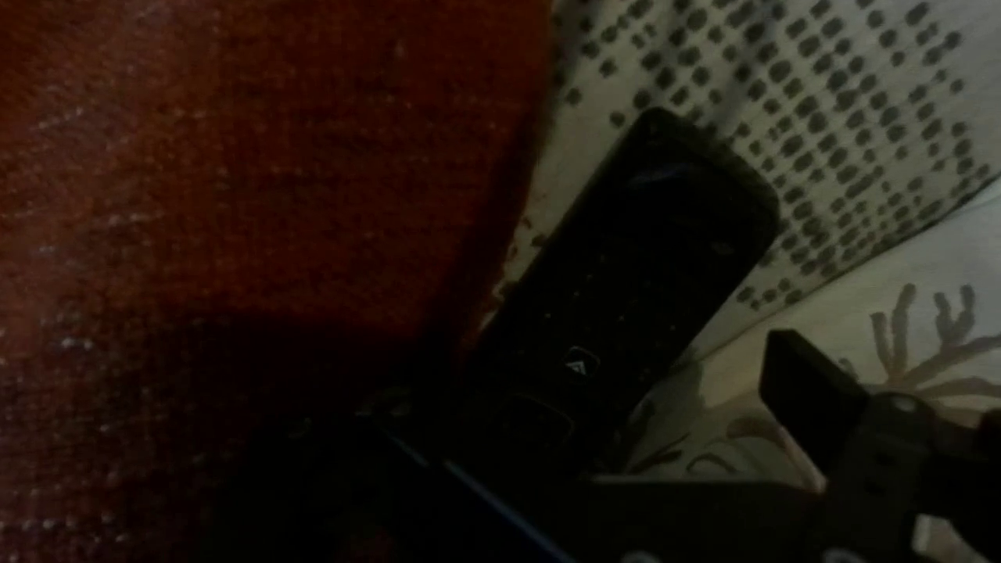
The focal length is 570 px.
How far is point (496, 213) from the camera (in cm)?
14.5
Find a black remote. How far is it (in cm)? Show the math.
Pixel: (661, 239)
Endpoints: (535, 260), (672, 364)
Span in the image = sqrt((672 - 535)^2 + (364 - 260)^2) = 172 px
Real span ≈ 5.3 cm
Depth = focal length * real span / span in the image = 570 * 5.3 / 172 = 17.6 cm
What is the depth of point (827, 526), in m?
0.07
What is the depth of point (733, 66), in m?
0.17
